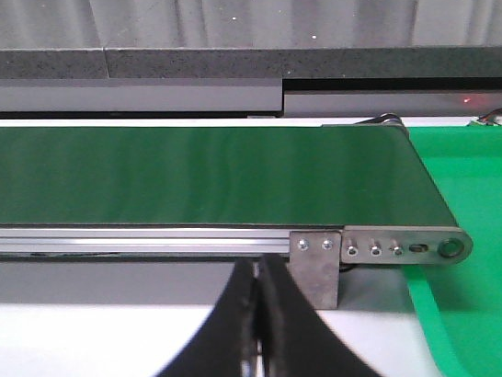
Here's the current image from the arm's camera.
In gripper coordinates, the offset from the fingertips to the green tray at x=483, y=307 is 15.4 centimeters to the right, 13.1 centimeters down and 16.6 centimeters forward.
